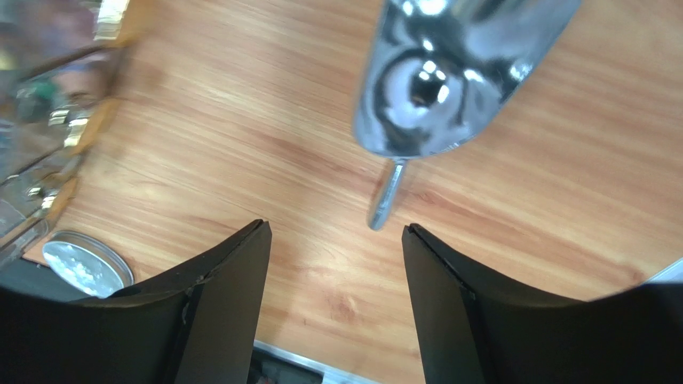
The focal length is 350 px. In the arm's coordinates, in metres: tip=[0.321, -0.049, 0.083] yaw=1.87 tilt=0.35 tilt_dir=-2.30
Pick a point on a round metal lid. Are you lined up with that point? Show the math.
Round metal lid: at (86, 263)
Going straight down, the gripper lands at: (357, 158)
Offset right in the picture ≈ -0.257 m
Offset up in the picture ≈ -0.133 m
Picture right, in the arm's axes = (cos(yaw), sin(yaw)) = (cos(1.87), sin(1.87)) = (-0.295, 0.956)
Picture up, in the arm's axes = (-sin(yaw), cos(yaw)) = (-0.956, -0.295)
Move = offset right * picture right + offset up * picture up = -0.257 * (-0.295, 0.956) + (-0.133) * (-0.956, -0.295) = (0.203, -0.206) m
Goal = tip + move = (0.321, -0.049) + (0.203, -0.206) = (0.524, -0.255) m
Length of the move = sqrt(0.203^2 + (-0.206)^2) = 0.289 m
Lined up (within 0.02 m)? 0.289 >= 0.02, so no
